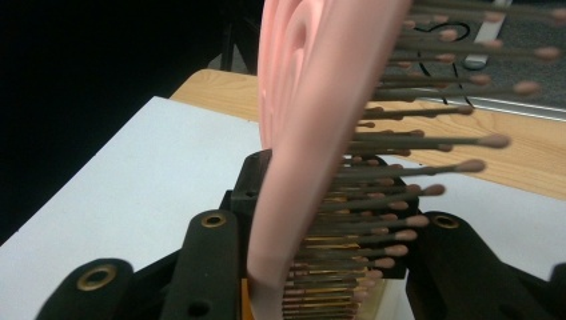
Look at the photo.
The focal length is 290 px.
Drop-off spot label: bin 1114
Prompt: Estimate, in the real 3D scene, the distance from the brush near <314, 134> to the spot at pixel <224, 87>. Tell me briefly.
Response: roughly 43.2 cm

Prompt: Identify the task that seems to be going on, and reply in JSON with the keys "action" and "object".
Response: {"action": "grasping", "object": "pink hairbrush"}

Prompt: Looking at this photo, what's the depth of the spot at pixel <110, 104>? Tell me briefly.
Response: Roughly 114.4 cm.

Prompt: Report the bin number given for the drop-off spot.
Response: The drop-off spot is bin 1114.

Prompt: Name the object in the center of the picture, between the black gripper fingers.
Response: A pink hairbrush

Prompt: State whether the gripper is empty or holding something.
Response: Holding something

